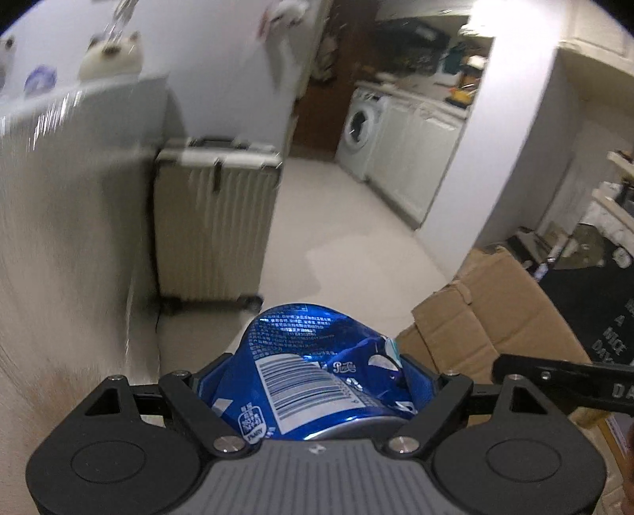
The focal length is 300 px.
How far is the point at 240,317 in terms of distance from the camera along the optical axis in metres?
1.013

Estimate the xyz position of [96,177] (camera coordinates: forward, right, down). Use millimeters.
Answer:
(263, -264, -135)

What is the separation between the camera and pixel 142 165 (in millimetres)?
527

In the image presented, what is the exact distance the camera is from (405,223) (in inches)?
80.86

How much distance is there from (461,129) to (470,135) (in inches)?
3.70

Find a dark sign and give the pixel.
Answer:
[594,309]

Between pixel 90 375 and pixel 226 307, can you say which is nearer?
pixel 90 375

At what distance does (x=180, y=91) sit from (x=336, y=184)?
5.868ft

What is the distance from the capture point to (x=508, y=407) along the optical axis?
69 millimetres

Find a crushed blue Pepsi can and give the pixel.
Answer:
[312,368]

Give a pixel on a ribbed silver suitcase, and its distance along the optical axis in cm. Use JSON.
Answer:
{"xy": [214, 221], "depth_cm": 76.9}

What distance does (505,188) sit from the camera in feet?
3.917

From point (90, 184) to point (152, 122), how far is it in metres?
0.423

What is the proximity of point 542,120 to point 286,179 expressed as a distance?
179.4 cm

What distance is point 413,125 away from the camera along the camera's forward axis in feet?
5.862

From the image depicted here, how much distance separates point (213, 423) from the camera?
0.068m

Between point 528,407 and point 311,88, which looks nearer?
point 528,407

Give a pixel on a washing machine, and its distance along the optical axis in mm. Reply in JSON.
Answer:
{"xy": [358, 132], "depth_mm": 2414}

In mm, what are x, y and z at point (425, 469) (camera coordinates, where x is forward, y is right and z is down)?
(51, 23, 38)

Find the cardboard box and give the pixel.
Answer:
(491, 317)

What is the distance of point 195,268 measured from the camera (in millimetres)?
856

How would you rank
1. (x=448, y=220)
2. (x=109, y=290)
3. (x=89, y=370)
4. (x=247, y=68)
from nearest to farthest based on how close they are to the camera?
(x=89, y=370)
(x=109, y=290)
(x=247, y=68)
(x=448, y=220)
